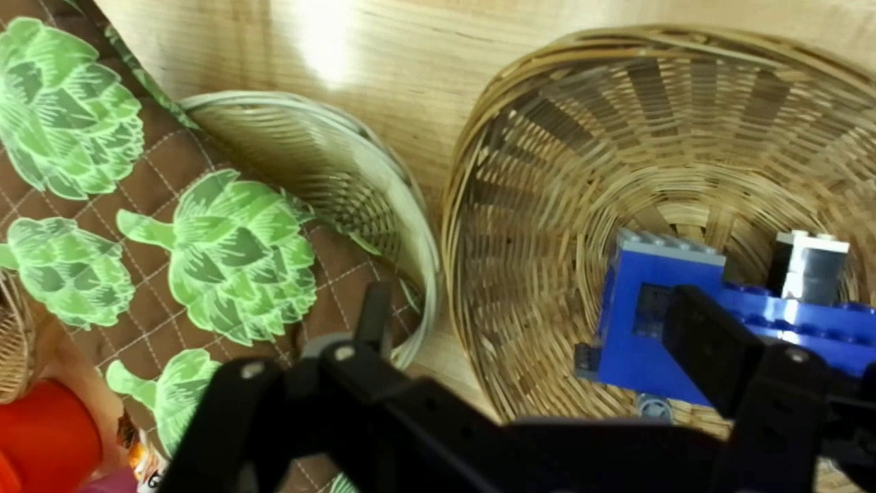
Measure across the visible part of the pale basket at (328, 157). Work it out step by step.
True size ≈ 13.2 cm
Edge pixels: (255, 91), (438, 310)
Size in pixels = √((438 − 255)² + (310 − 91)²) = 285 px
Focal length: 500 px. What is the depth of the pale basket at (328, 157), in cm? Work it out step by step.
Distance from the camera = focal length × true size ÷ size in pixels = 500 × 13.2 ÷ 285 = 23.2 cm
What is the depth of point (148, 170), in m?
0.22
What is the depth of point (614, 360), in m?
0.18
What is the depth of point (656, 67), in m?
0.16
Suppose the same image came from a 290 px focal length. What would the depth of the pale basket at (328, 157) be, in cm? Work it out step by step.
Distance from the camera = focal length × true size ÷ size in pixels = 290 × 13.2 ÷ 285 = 13.4 cm
